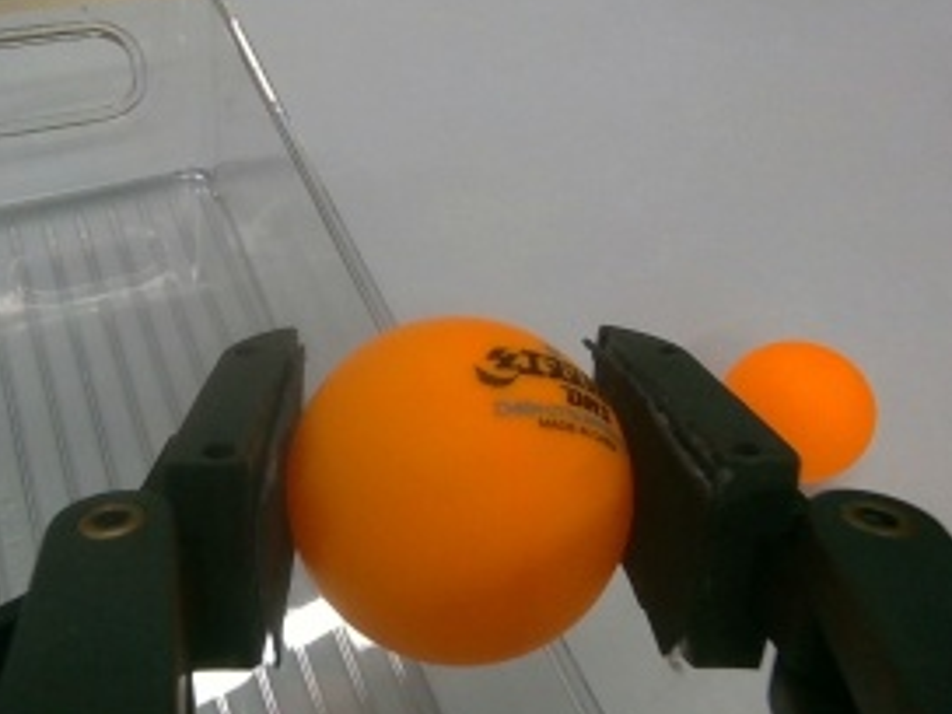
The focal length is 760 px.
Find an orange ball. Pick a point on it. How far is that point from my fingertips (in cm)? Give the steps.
Where the fingertips would meet: pixel (439, 393), depth ≈ 11.4 cm
Orange ball: pixel (803, 386), depth ≈ 20.3 cm
Ahead = object depth - fingertip depth = 20.3 - 11.4 = 8.9 cm
Right of the fingertips ≈ 10.5 cm
Down from the fingertips ≈ 0.4 cm
Straight-line distance = sqrt(ahead^2 + right^2 + down^2) = sqrt(8.9^2 + 10.5^2 + 0.4^2) = 13.8 cm
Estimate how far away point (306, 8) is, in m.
0.325
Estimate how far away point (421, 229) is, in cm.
26.3
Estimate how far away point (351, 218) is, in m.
0.261
